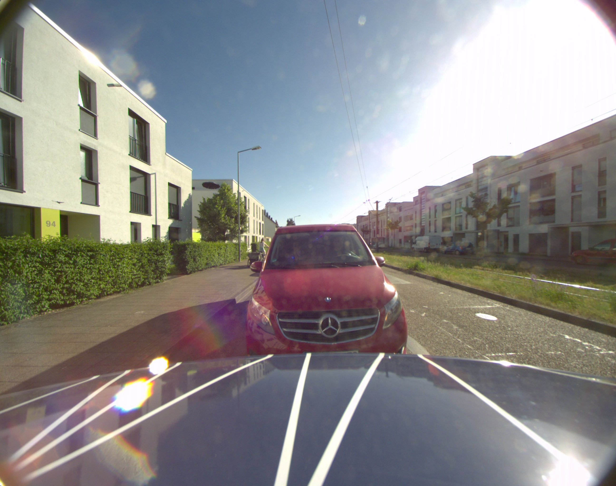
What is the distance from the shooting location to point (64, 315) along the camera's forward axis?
4775mm

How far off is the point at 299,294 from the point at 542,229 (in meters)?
32.7

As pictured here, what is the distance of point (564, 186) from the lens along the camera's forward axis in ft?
69.8

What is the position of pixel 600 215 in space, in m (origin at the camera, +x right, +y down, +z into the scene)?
(25.15, -2.59, 18.66)

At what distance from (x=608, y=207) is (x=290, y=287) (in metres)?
30.0

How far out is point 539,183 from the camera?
24.5 m

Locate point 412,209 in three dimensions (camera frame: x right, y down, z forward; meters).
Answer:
(26.06, -9.07, 54.73)

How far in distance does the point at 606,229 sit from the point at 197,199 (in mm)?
38740

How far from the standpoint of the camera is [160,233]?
1307cm

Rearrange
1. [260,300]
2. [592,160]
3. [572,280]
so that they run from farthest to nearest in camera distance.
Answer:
[592,160] → [572,280] → [260,300]

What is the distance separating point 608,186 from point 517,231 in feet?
27.7

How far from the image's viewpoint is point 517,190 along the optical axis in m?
26.4

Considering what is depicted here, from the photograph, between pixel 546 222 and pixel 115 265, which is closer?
pixel 115 265

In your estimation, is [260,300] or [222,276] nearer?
[260,300]

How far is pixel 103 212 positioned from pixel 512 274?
18693mm

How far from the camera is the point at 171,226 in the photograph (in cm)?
1412

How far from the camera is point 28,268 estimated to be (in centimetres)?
404

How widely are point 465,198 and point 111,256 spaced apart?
42.3 meters

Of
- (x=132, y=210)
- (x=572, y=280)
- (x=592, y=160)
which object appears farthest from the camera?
(x=592, y=160)

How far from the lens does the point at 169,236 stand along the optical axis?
560 inches

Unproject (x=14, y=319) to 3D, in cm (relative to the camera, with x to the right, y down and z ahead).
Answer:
(-531, 134, 390)

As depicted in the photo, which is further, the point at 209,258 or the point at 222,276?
the point at 209,258

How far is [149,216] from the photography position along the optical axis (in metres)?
12.2
